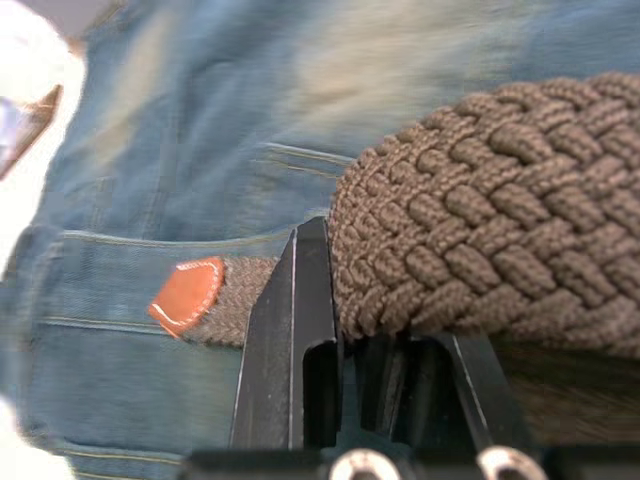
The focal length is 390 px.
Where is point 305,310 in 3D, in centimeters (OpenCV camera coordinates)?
(-0.2, 1.2, 6.3)

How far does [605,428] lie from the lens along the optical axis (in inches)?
3.02

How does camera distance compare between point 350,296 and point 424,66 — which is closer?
point 350,296

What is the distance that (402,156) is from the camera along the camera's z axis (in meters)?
0.066

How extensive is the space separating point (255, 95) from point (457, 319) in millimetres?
189

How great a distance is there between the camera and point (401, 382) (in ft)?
0.216

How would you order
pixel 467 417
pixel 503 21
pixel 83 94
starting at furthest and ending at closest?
pixel 83 94 → pixel 503 21 → pixel 467 417

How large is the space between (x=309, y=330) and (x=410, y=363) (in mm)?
18

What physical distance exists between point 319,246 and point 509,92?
0.137 ft

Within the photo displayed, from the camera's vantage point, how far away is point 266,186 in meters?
0.174

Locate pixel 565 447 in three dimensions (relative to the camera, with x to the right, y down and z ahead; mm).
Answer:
(33, 28, 51)

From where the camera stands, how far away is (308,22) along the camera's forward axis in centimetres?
21.1

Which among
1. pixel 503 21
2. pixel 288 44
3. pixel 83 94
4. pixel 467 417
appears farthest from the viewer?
pixel 83 94

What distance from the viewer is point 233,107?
220mm

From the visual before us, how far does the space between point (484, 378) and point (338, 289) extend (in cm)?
2.6

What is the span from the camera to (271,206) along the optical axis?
0.537ft

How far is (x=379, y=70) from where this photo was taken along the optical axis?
0.559 feet

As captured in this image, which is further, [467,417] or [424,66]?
[424,66]

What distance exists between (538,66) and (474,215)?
9.9 centimetres

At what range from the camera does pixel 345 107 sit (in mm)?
172

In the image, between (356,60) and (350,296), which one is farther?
(356,60)

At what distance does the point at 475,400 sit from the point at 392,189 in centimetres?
3.4

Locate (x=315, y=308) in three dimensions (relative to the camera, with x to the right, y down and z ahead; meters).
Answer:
(-0.001, 0.012, 0.064)
